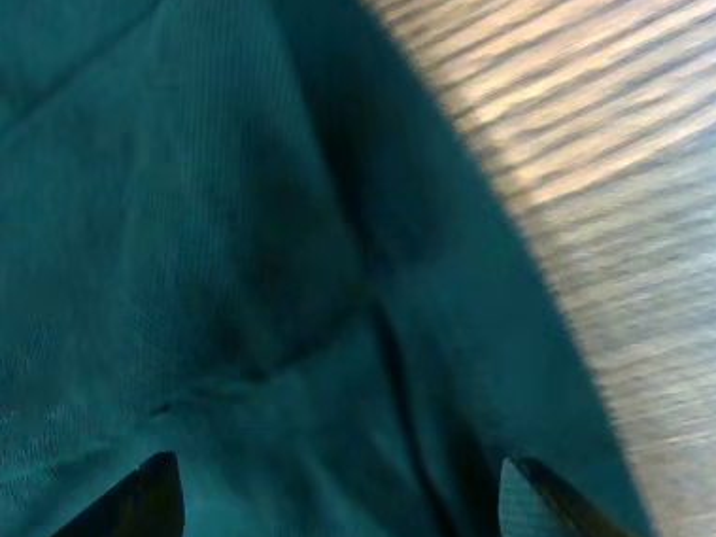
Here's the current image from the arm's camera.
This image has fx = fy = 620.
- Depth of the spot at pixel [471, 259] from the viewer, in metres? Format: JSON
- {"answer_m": 0.107}
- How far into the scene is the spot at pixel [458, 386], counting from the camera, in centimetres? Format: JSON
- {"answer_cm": 11.3}
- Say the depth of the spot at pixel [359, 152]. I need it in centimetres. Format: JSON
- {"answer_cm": 10.6}
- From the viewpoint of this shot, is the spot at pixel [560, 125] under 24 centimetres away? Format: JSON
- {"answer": true}
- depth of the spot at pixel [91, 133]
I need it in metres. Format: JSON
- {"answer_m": 0.119}
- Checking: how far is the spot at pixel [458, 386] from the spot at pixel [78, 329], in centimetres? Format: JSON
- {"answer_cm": 8.2}
